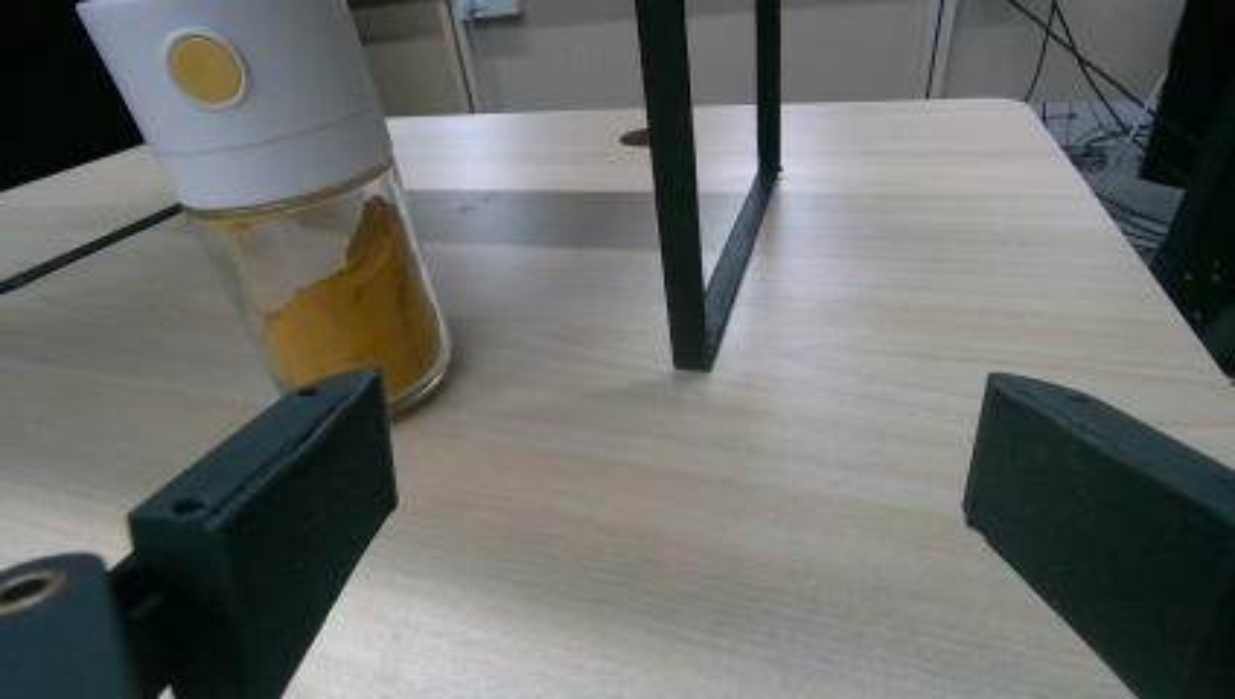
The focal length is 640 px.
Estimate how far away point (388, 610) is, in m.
0.172
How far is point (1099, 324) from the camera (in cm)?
24.4
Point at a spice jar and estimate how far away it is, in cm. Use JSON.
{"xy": [237, 71], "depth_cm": 17.4}
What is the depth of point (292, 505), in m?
0.068
